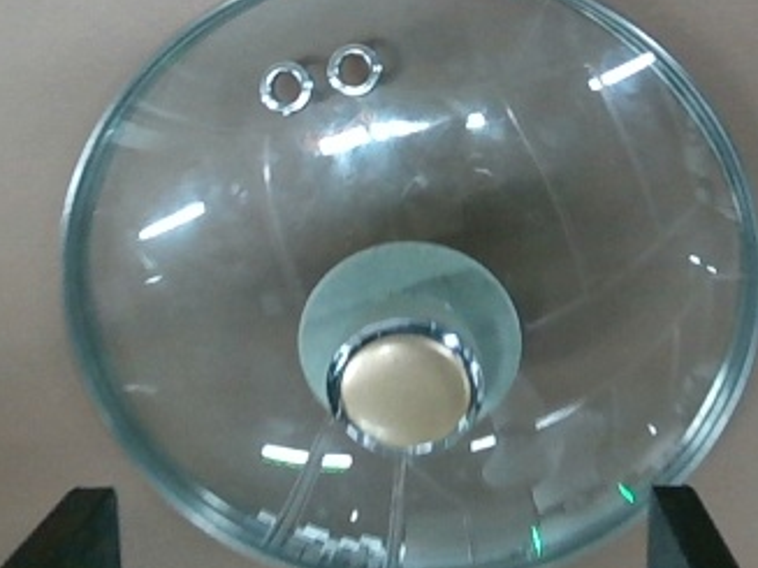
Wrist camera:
Operator: Work out whether, in its camera frame, the gripper shifts up or down to point straight at the lid at pixel (418, 272).
Robot: up
Operator: The lid at pixel (418, 272): how far in front of the fingers, along the direction the hand points?
Robot: 11.7 cm
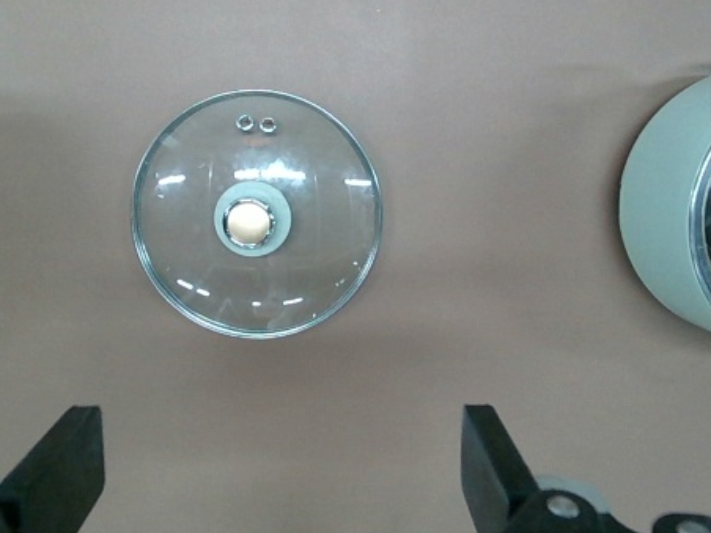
Operator: Work out whether, in its camera frame, the gripper shifts up or down to point straight at the lid at pixel (257, 194).
Robot: up
Operator: The lid at pixel (257, 194): how far in front of the fingers, along the direction the hand points?
Robot: 39.2 cm
